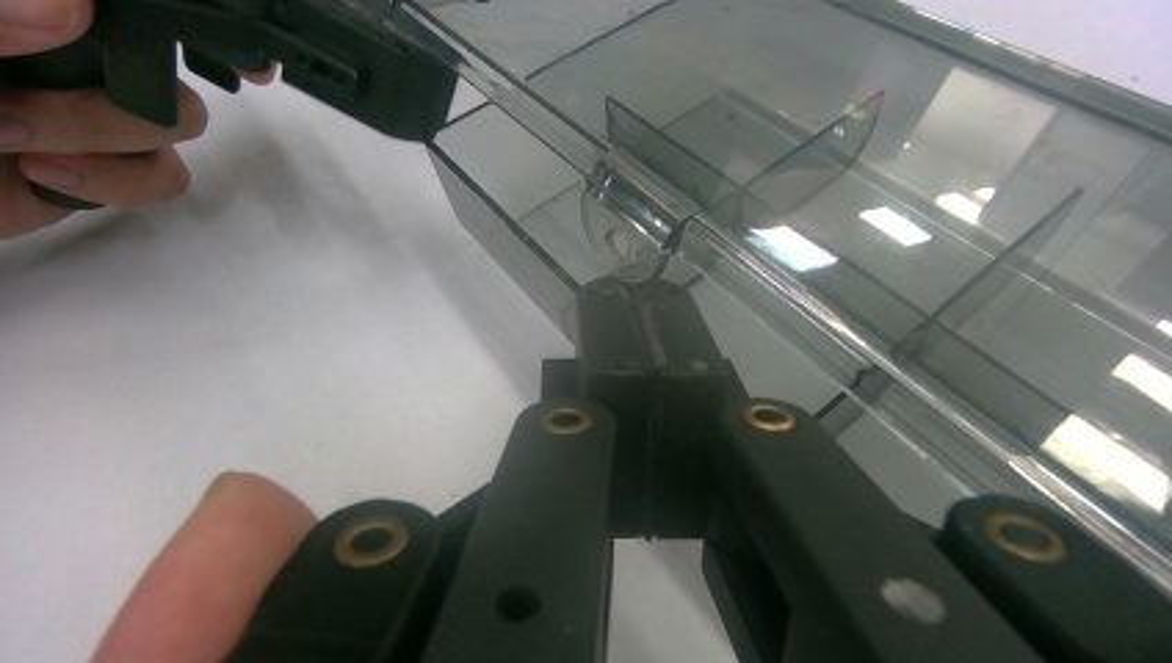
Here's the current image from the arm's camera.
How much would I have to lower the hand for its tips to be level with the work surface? The drop is 5 cm.
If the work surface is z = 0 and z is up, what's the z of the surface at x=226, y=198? It's 0 cm up.
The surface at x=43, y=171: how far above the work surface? It's 4 cm up.
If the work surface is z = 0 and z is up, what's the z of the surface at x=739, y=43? It's 2 cm up.
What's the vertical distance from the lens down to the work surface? It's 14 cm up.
